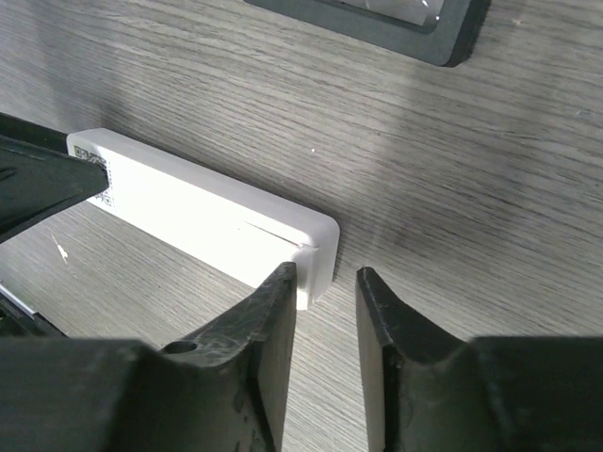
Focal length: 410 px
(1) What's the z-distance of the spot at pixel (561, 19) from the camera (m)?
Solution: 0.10 m from the camera.
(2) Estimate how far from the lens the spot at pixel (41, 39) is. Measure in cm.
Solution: Somewhere near 23 cm.
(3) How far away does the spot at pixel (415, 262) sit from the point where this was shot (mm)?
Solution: Close to 148 mm.
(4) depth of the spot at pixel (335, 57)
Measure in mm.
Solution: About 137 mm from the camera.
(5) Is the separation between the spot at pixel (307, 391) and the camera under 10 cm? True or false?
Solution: false
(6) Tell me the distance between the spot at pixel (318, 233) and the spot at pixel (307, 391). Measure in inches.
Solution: Around 4 in.
